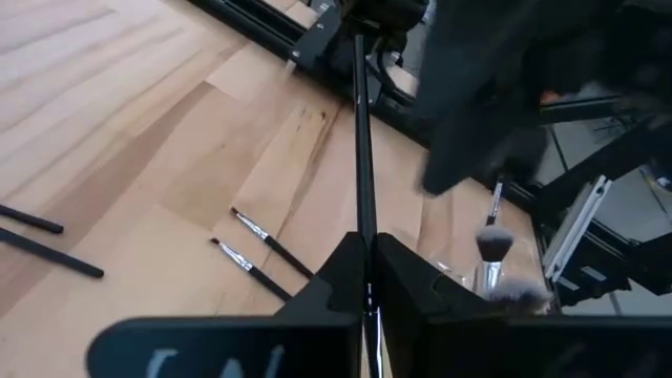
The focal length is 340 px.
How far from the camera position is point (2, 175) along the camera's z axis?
0.214 m

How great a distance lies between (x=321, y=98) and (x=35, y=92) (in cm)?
27.4

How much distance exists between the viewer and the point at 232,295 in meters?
0.239

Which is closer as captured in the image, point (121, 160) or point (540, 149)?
point (540, 149)

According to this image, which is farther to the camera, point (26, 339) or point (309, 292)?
point (26, 339)

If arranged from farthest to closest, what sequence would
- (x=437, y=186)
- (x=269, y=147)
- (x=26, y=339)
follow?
(x=269, y=147)
(x=26, y=339)
(x=437, y=186)

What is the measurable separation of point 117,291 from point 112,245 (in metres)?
0.032

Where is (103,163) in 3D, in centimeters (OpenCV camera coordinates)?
(-17.4, -2.1, 24.9)

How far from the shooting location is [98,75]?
0.955ft

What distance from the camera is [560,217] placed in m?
0.484

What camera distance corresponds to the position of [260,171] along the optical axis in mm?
315

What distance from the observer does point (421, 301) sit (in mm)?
65

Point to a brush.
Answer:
(362,158)

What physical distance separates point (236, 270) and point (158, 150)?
0.120m

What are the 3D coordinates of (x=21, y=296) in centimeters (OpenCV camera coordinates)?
(-17.4, 5.7, 18.5)

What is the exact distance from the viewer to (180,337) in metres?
0.035

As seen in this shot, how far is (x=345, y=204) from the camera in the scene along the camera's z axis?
1.124 ft

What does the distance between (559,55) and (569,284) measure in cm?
54.8
